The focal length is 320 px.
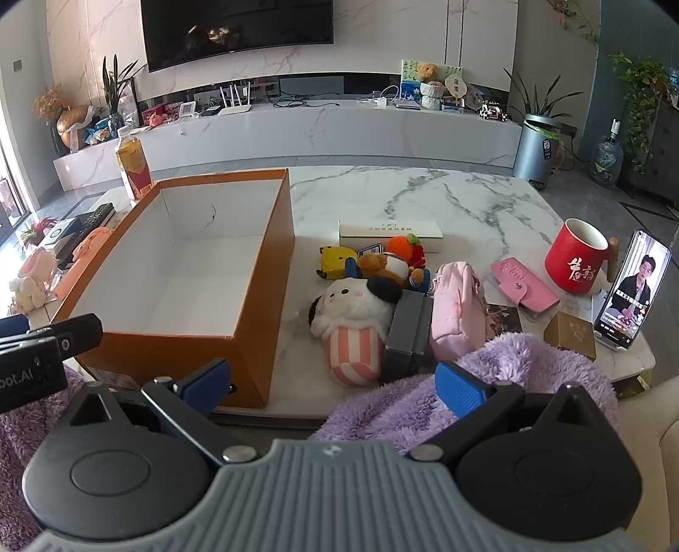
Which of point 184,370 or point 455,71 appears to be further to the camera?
point 455,71

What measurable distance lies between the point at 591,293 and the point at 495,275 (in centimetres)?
19.6

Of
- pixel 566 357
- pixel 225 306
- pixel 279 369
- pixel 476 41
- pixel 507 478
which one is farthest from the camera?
pixel 476 41

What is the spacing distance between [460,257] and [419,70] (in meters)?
1.697

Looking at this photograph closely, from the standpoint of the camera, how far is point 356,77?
1666 mm

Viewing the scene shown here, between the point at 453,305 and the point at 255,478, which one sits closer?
the point at 255,478

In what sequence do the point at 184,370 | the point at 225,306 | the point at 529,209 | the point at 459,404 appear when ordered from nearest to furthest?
the point at 459,404, the point at 184,370, the point at 225,306, the point at 529,209

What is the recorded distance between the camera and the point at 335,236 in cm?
49.6

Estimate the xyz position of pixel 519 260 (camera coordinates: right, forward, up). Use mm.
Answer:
(298, 450, 44)

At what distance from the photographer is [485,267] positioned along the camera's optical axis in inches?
17.31

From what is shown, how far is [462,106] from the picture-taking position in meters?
1.602

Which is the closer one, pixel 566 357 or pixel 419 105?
pixel 566 357

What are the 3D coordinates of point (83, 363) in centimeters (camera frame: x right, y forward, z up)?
(-25.4, 24.1, -7.6)

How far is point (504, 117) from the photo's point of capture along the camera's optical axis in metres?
1.571

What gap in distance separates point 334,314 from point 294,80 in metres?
1.939

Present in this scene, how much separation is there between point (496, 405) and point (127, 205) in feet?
2.613

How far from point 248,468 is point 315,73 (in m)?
2.106

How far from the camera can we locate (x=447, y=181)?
647 mm

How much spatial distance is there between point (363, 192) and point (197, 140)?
1.578 meters

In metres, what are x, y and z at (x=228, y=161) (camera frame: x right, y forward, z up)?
(-0.655, 1.778, 0.779)

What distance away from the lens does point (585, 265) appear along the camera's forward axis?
1.143 ft

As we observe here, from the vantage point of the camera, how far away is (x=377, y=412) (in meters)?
0.222

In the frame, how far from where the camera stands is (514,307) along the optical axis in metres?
0.349
